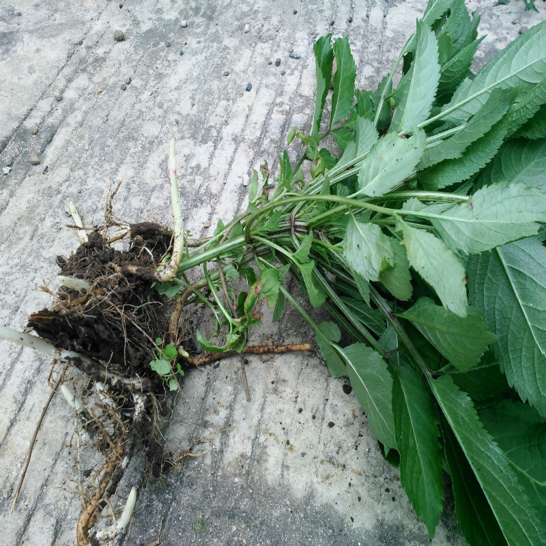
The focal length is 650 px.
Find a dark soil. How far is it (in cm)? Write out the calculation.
Position in the image: (110, 303)
Edge pixels: (87, 355), (147, 222)
Apparent size = √((147 − 87)² + (355 − 222)²) = 146 px
Actual size ≈ 9.7 cm
Depth = focal length × actual size ÷ apparent size = 650 × 9.7 ÷ 146 = 43.2 cm
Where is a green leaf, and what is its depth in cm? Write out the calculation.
Position in the image: (418, 446)
Edge pixels: (403, 365), (432, 536)
Apparent size = √((432 − 403)² + (536 − 365)²) = 173 px
Actual size ≈ 10.3 cm
Depth = focal length × actual size ÷ apparent size = 650 × 10.3 ÷ 173 = 38.7 cm
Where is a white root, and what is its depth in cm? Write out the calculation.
Position in the image: (176, 224)
Edge pixels: (172, 279), (173, 138)
Apparent size = √((173 − 172)² + (279 − 138)²) = 141 px
Actual size ≈ 9.5 cm
Depth = focal length × actual size ÷ apparent size = 650 × 9.5 ÷ 141 = 43.8 cm
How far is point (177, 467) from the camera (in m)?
0.435
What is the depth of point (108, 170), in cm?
54.4
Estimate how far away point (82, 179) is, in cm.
53.8
